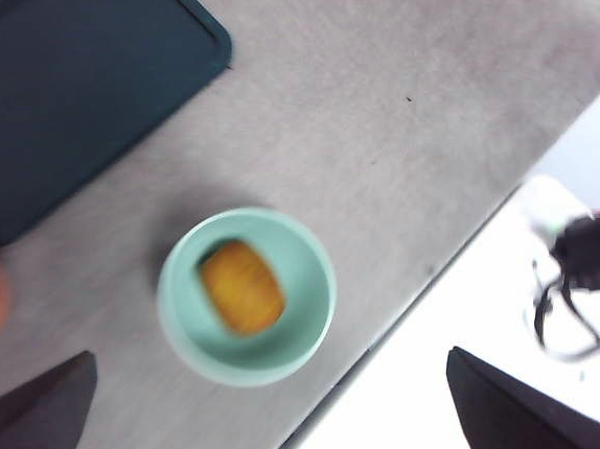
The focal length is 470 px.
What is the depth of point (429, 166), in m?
0.432
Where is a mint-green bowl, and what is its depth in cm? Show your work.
Pixel: (259, 359)
Endpoints: (246, 208), (246, 385)
Apparent size = 385 − 208 = 177 px
True size ≈ 12.7 cm
Distance from the camera = focal length × true size / apparent size = 470 × 12.7 / 177 = 33.7 cm
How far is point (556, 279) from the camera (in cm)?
42.3
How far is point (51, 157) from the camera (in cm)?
37.4
